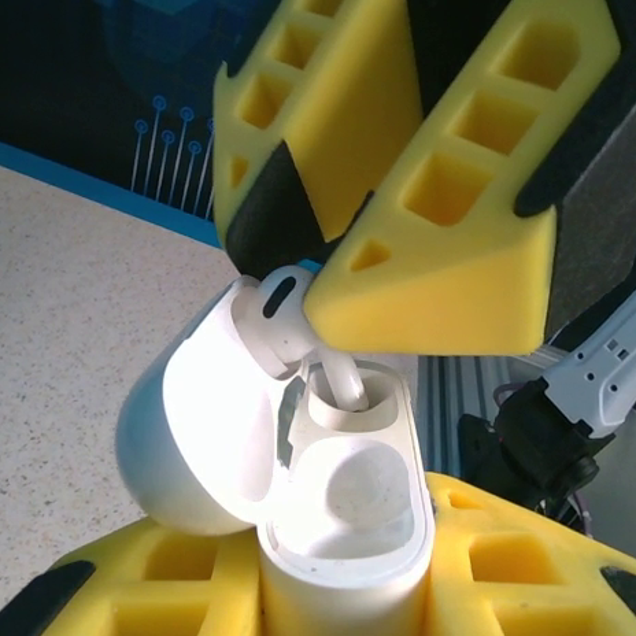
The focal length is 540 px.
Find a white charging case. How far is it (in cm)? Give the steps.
Position in the image: (229, 448)
Opposite edges: (174, 341), (423, 598)
Size in the image = sqrt((423 - 174)^2 + (598 - 341)^2) = 358 px
Physical size ≈ 4.6 cm
Depth = focal length * physical size / size in the image = 540 * 4.6 / 358 = 6.9 cm
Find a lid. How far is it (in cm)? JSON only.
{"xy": [222, 400], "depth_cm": 7.3}
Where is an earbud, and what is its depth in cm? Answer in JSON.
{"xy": [274, 315], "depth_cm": 8.4}
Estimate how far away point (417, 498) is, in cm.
7.2
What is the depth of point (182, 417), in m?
0.066
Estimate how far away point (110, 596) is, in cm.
6.1
